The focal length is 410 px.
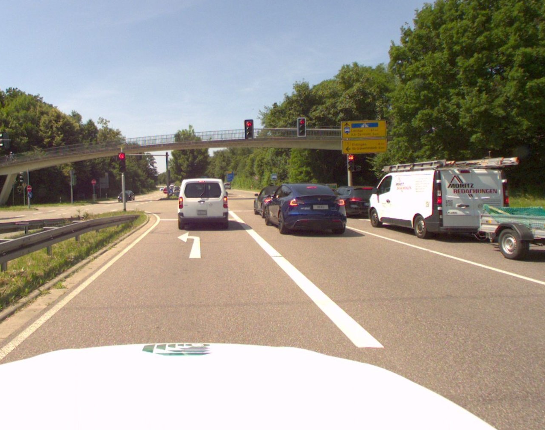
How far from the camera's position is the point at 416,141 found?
34381mm

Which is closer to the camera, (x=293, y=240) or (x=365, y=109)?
(x=293, y=240)

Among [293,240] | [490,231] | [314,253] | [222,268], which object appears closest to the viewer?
[222,268]

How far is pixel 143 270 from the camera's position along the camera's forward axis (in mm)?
7287

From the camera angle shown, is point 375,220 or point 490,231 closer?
point 490,231

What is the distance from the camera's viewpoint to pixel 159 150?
45456 mm

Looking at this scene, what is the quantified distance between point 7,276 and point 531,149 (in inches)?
1337

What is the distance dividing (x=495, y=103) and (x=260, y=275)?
78.1 feet

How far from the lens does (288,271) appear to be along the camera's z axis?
25.2ft

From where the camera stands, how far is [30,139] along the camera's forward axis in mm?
58463

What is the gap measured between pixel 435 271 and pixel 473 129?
2401 centimetres

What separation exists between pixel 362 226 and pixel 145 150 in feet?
116

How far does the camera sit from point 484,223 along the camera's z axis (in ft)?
35.7

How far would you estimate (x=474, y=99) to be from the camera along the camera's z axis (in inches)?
1087

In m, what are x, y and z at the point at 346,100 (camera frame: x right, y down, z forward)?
(7.15, -11.81, 45.85)

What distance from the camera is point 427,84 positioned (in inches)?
1189

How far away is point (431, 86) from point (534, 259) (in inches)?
905

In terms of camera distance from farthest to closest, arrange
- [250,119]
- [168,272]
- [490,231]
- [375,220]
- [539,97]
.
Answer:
[250,119], [539,97], [375,220], [490,231], [168,272]

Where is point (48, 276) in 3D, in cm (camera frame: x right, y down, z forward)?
(-368, 103, 624)

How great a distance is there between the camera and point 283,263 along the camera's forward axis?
8.36 metres

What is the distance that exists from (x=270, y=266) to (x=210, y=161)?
50.2m

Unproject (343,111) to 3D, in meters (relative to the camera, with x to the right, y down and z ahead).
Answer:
(6.78, -10.68, 45.45)

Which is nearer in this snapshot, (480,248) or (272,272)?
(272,272)
